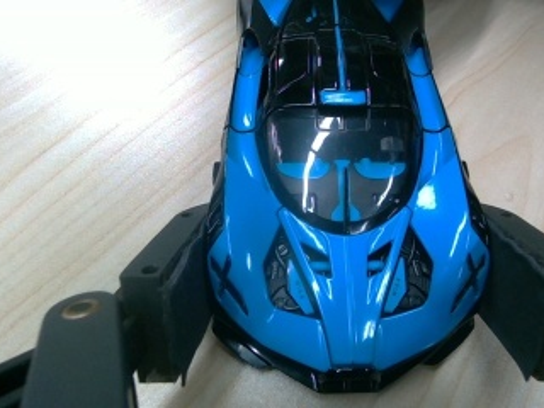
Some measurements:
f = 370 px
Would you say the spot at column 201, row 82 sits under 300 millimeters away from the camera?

Yes

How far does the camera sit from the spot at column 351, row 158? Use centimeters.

8 centimeters

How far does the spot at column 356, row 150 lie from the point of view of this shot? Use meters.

0.08 meters

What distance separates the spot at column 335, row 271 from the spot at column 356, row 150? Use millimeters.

27 millimeters

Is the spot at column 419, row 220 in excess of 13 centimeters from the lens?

No

